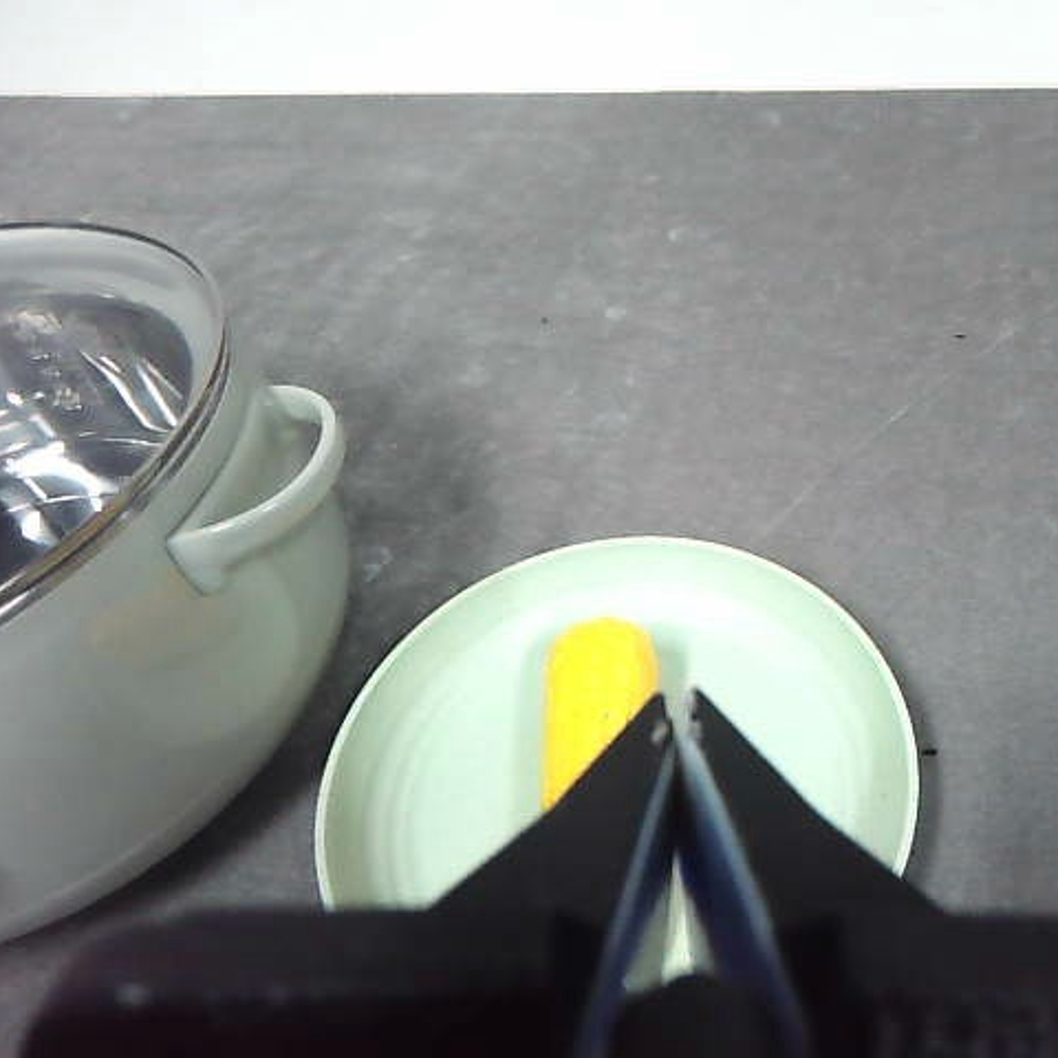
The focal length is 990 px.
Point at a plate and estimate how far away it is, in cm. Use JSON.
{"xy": [433, 781], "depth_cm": 35.8}
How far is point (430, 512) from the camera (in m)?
0.460
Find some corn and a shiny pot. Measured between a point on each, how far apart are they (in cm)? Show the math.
Corn: at (605, 673), depth ≈ 34.0 cm
Shiny pot: at (155, 541), depth ≈ 28.4 cm
Gap across the image ≈ 13.2 cm
Depth gap = 34.0 - 28.4 = 5.6 cm
Straight-line distance = sqrt(gap across the image^2 + depth gap^2) = sqrt(13.2^2 + 5.6^2) = 14.3 cm
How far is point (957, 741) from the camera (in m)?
0.354
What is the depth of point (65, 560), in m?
0.264
